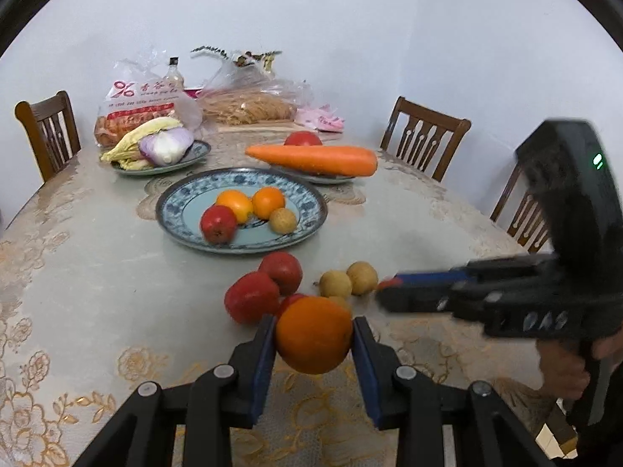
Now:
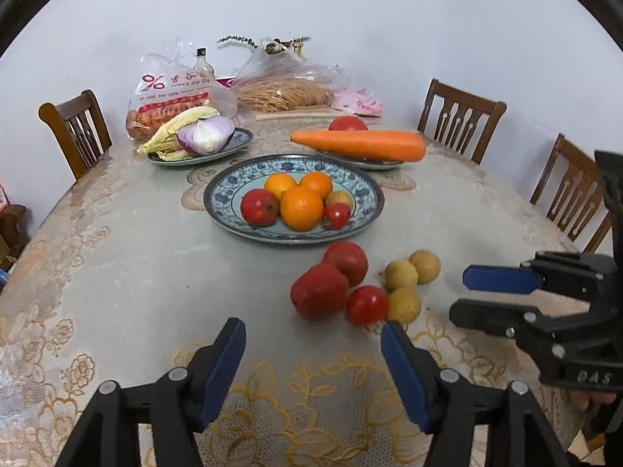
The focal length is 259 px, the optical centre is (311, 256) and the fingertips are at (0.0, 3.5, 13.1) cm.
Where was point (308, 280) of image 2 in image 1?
[239, 288]
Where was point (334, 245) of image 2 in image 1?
[270, 255]
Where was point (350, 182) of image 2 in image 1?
[298, 196]
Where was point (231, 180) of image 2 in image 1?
[184, 191]
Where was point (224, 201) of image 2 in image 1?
[174, 212]
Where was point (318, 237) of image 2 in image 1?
[258, 247]
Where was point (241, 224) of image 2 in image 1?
[187, 234]
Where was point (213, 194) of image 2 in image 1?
[165, 205]
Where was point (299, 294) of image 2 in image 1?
[231, 301]
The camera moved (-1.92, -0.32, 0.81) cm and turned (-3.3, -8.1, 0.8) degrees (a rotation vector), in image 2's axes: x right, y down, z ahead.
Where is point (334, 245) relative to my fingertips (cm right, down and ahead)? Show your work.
Same point in image 1: (270, 255)
Lens distortion: small
With the camera's turn undone = (270, 255) rotated by (3.3, 8.1, -0.8) degrees = (307, 240)
Disparity in x = 307 - 334 = -27 px
Pixels from centre = 307 - 311 = -4 px
Depth = (focal length * move right - pixels from centre * move ahead) / disparity = (259 * (-1.92) - (-4) * 0.81) / (-27) = (-497.28 - (-3.24)) / (-27) = -494.04 / (-27) = 18.3 cm
Right of the camera = (x - centre x) * depth / focal length = (334 - 311) * 18.3 / 259 = 1.6 cm
Down from the camera = (y - centre y) * depth / focal length = (245 - 256) * 18.3 / 259 = -0.8 cm
Offset = (right, down, depth) - fingertips = (1.6, -0.8, 18.3) - (0.0, 3.5, 13.1) = (1.6, -4.3, 5.2) cm
Would the fingertips close on that exact spot? no
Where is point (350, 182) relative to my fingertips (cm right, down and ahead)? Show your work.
Same point in image 1: (298, 196)
Lens distortion: too large to triangulate
Depth by eye: about 28.0 cm
Right of the camera: about 4.4 cm
Down from the camera: about -8.3 cm
Offset = (right, down, depth) - fingertips = (4.4, -8.3, 28.0) - (0.0, 3.5, 13.1) = (4.4, -11.8, 14.9) cm
Would the fingertips close on that exact spot? no
